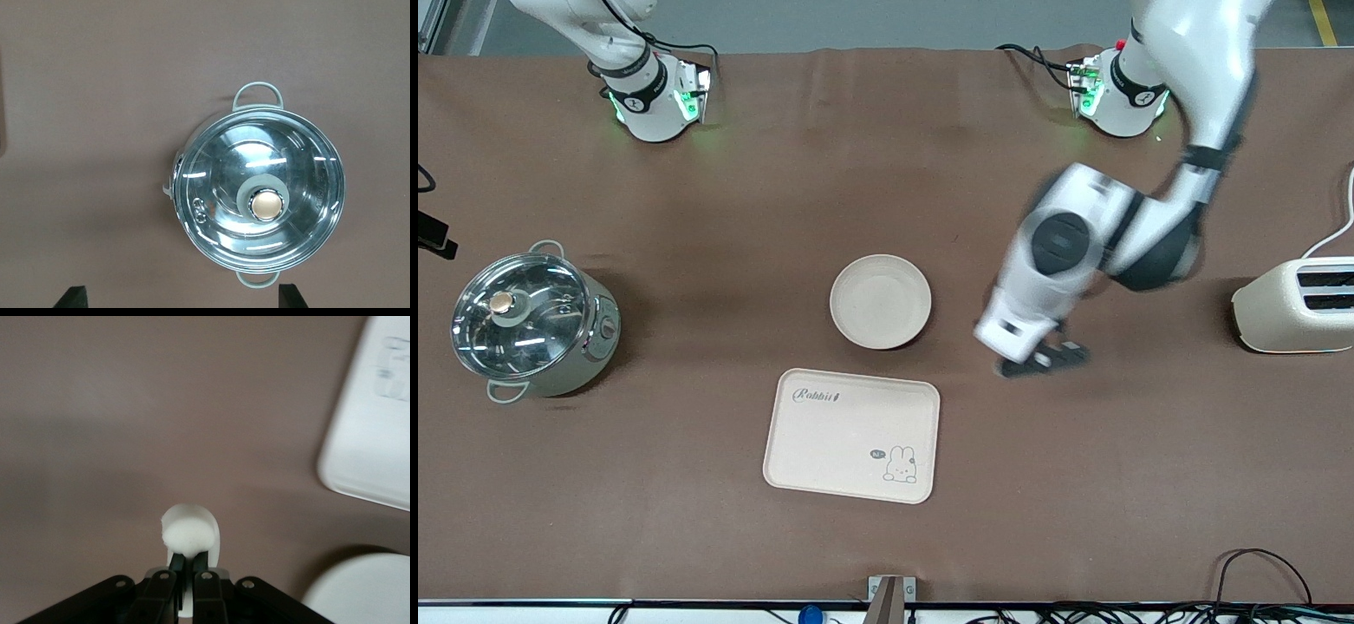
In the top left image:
- Which of the pot at (260,201) and point (343,157) is at the front, depth-wise? Answer in a sentence.
- The pot at (260,201) is closer.
- How far is point (140,220) from me, looking through this camera, in meters? Answer in a sentence.
- It's about 0.604 m away.
- Please determine how far apart point (104,132) and the pot at (260,201) are. (Unit: meters) Tell me briefly.
- ~0.320 m
- Looking at this photo, what's the depth of point (104,132), in meters? Tell me briefly.
- Looks like 0.584 m.
